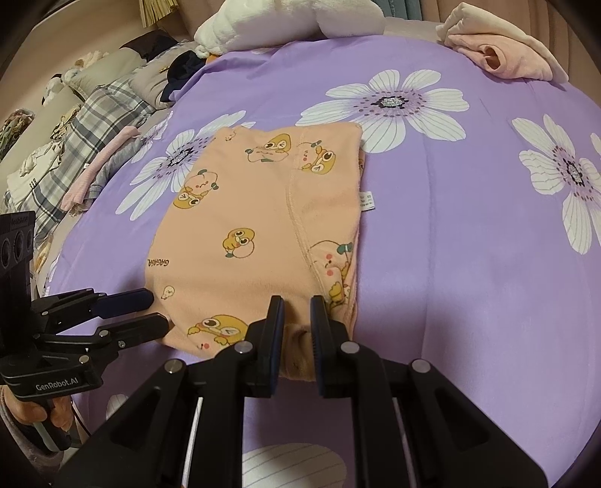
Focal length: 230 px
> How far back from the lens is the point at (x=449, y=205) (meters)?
About 0.153 meters
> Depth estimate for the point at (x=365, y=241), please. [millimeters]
About 156 millimeters
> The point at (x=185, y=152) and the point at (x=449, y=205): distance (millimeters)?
About 380 millimeters
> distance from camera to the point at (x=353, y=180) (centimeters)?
About 15.1 centimeters
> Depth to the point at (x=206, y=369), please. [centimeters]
About 6.9 centimeters
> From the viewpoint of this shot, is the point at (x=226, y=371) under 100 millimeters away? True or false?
True
